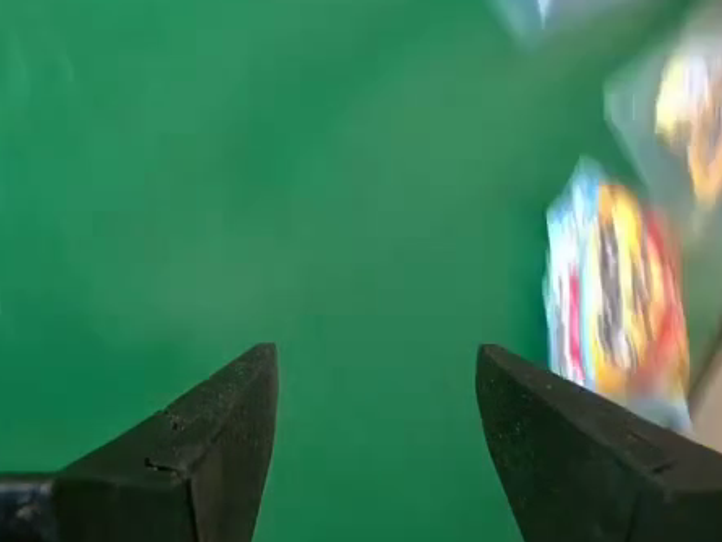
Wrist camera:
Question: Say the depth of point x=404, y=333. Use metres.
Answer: around 0.287 m

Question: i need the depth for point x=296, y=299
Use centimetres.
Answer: around 25.6 cm

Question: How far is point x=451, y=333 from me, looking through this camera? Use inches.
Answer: around 11.9 in

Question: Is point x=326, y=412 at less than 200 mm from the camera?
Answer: no

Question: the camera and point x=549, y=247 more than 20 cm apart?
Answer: yes

